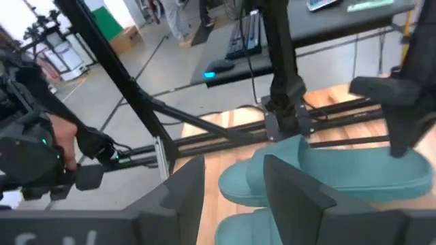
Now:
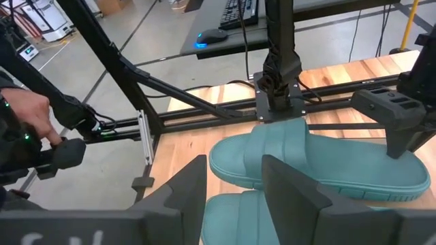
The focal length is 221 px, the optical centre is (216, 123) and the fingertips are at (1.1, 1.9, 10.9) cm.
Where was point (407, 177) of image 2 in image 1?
[411, 173]
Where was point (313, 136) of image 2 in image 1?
[321, 149]
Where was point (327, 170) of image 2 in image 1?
[332, 178]
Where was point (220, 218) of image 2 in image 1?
[233, 237]
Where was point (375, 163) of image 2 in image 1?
[379, 166]
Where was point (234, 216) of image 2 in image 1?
[247, 235]
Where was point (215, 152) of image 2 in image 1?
[225, 175]
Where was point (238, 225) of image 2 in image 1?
[251, 243]
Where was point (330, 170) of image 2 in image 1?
[335, 178]
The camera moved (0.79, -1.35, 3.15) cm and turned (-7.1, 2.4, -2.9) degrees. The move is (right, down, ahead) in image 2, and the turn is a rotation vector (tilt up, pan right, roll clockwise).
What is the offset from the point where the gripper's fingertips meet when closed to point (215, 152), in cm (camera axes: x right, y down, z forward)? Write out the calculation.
Match in image 1: (225, 175)
Lens distortion: small
Corrected for the turn = (225, 175) rotated by (7.1, -2.4, 2.9) degrees = (214, 147)
Shift in y = 147 - 152 = -5 px, too small to triangulate
Depth by eye ~ 33.6 cm
Right of the camera = (x - centre x) * depth / focal length = (215 - 216) * 33.6 / 221 = -0.2 cm
Down from the camera = (y - centre y) * depth / focal length = (152 - 123) * 33.6 / 221 = 4.4 cm
From the fingertips = (right, down, depth) - fingertips = (-0.2, 4.4, 33.6) - (1.1, 1.9, 10.9) = (-1.3, 2.5, 22.7) cm
Between the fingers? no
